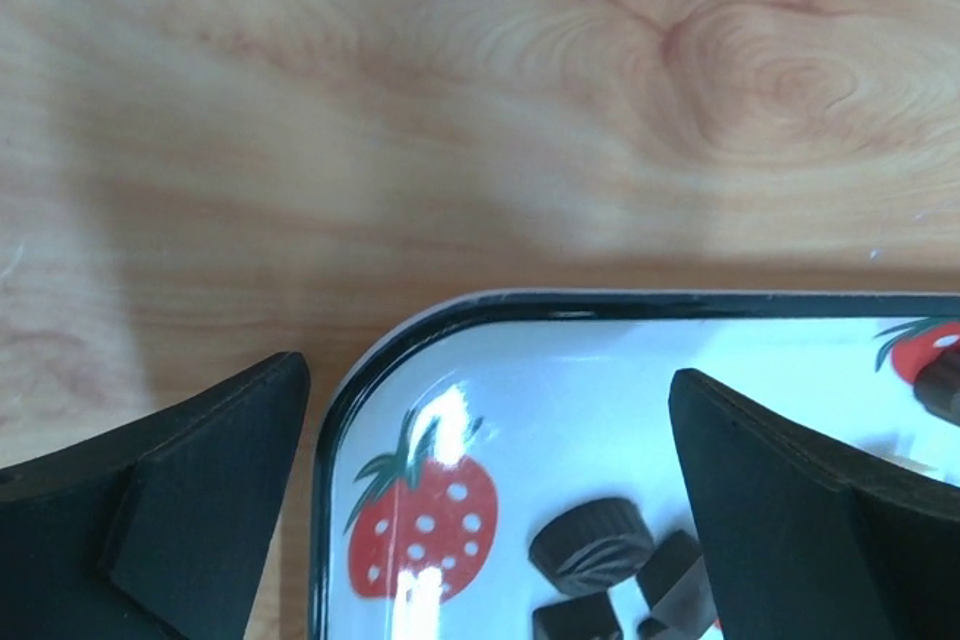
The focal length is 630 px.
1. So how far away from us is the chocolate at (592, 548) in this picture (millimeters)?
182
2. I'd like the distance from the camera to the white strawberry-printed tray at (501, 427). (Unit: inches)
6.7
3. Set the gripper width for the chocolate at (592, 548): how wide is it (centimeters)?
3.4
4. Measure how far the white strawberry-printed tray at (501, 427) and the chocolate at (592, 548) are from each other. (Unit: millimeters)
48
